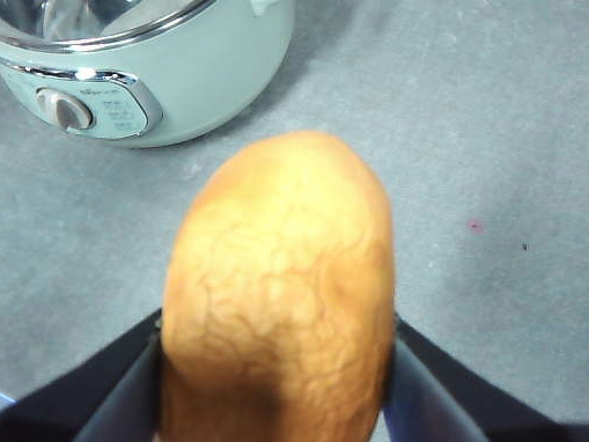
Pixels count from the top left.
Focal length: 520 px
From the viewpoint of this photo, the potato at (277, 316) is nine centimetres away.
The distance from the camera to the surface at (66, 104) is thirty-six centimetres.
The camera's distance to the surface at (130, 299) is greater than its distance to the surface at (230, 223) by thirty centimetres.
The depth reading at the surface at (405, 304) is thirty-eight centimetres.
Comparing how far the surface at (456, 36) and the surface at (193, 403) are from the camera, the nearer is the surface at (193, 403).
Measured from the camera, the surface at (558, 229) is thirty-nine centimetres away.
